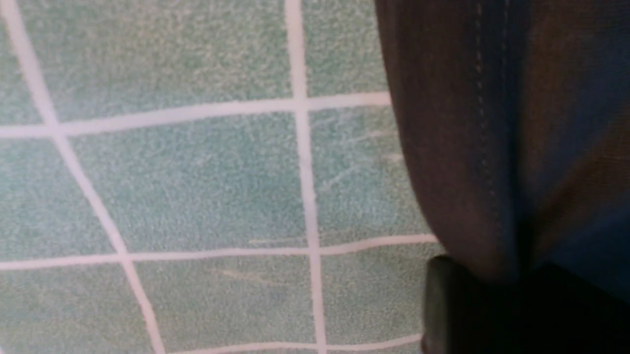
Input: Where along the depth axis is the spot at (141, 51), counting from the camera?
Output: 81 millimetres
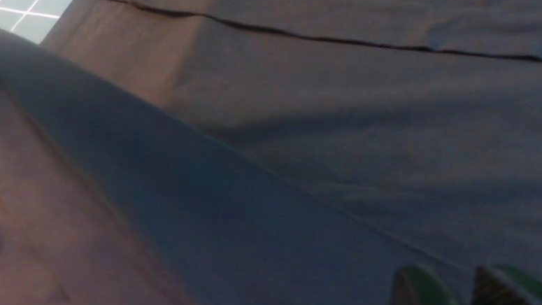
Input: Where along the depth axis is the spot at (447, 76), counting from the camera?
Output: 446 millimetres
